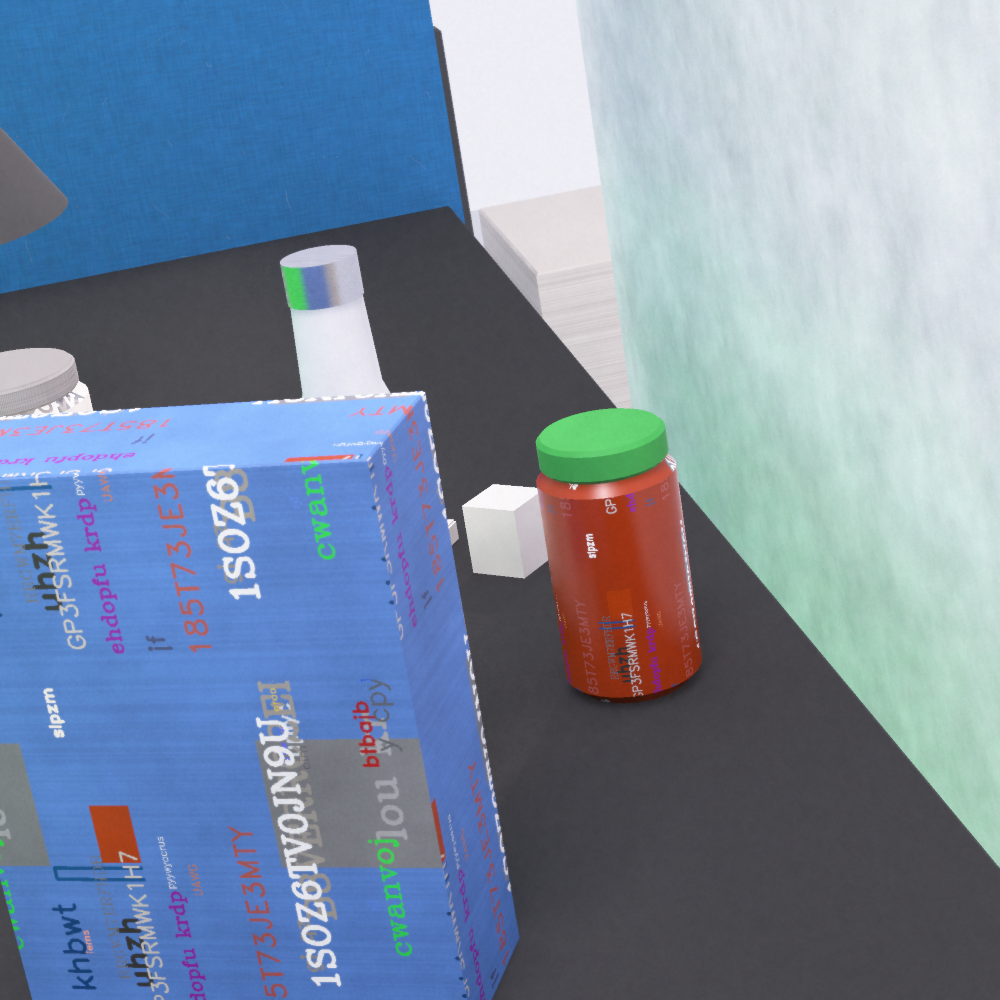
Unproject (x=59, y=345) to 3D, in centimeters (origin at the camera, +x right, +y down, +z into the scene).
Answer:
(-33.0, -11.6, 169.6)

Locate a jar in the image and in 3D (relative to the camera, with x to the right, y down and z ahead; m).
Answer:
[617,555], at (0.050, 0.024, 0.964)

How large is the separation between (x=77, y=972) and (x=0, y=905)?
0.12m

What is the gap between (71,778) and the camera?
0.78m

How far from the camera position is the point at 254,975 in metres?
0.79

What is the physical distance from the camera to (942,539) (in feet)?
4.10

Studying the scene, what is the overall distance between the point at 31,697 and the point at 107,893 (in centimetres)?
7.8

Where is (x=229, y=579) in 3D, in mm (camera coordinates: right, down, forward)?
(-87, 26, 729)

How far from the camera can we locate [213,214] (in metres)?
1.89

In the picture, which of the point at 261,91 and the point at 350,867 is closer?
the point at 350,867

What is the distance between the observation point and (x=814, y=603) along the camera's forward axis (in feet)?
5.08

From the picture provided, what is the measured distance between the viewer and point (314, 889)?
2.519 ft

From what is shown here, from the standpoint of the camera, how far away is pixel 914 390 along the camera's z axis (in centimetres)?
124.3

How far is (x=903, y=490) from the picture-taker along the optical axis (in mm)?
1300

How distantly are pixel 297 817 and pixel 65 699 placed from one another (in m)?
0.09

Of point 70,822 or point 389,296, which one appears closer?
point 70,822

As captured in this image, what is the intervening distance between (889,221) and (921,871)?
48.9 centimetres

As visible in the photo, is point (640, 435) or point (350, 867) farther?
point (640, 435)
